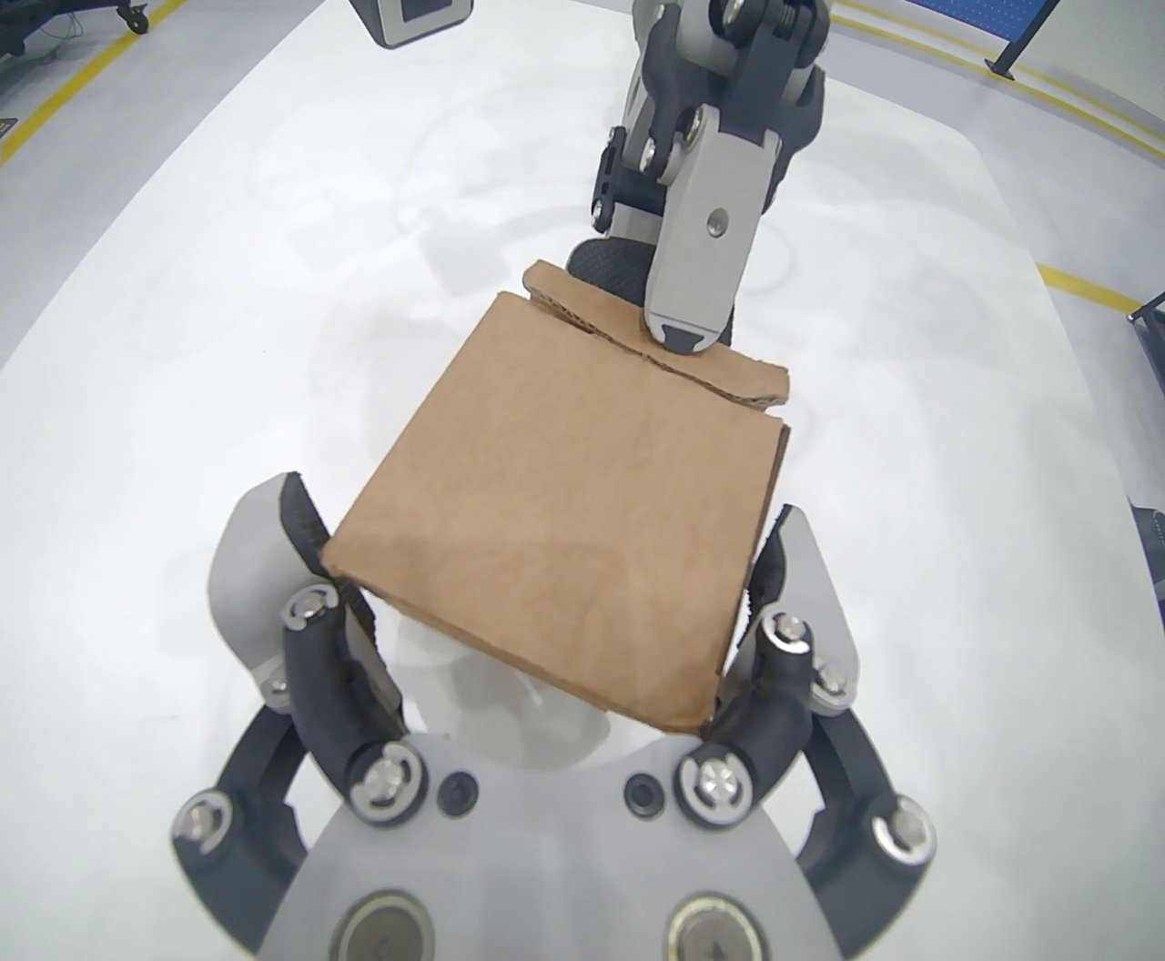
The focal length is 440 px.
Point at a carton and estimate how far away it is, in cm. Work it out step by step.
Location: (565, 520)
Edge pixels: (415, 414), (751, 564)
Size in pixels = sqrt((751 - 415)^2 + (564 - 414)^2) = 368 px
Real size: about 8.3 cm
Distance = focal length * real size / size in pixels = 440 * 8.3 / 368 = 9.9 cm
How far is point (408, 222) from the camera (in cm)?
22.9
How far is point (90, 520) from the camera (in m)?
0.152
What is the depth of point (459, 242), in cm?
22.8
